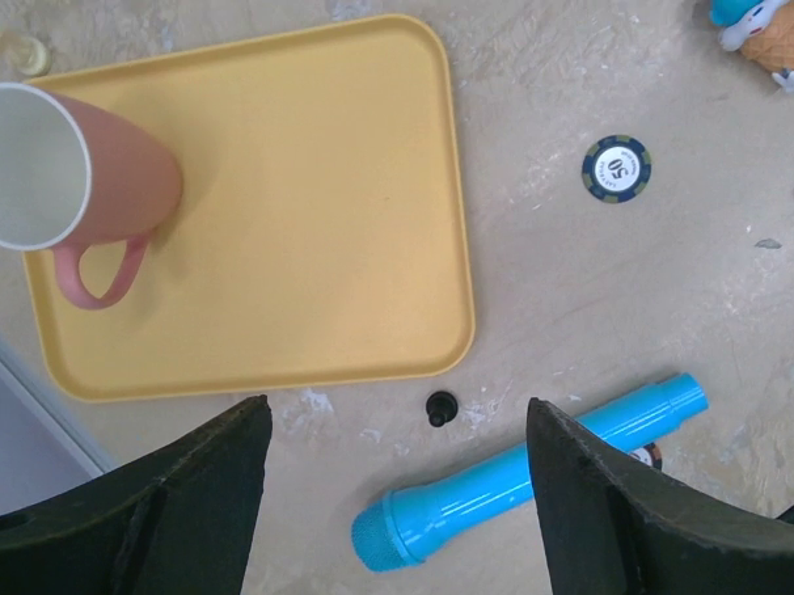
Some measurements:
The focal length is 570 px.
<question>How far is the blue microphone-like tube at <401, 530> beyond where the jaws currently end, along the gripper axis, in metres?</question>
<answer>0.052</answer>
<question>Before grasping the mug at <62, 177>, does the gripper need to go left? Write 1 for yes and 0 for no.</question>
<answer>1</answer>
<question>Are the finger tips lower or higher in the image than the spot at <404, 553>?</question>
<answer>higher</answer>
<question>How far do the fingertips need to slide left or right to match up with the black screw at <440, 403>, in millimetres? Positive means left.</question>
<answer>-17</answer>
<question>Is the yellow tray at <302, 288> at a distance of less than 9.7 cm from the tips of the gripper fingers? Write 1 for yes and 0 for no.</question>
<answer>0</answer>
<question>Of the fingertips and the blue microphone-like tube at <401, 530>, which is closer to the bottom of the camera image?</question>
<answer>the blue microphone-like tube at <401, 530></answer>
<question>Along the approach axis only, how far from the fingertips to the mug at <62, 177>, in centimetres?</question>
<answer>18.4</answer>
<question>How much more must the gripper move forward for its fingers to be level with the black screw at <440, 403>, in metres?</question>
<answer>0.123</answer>
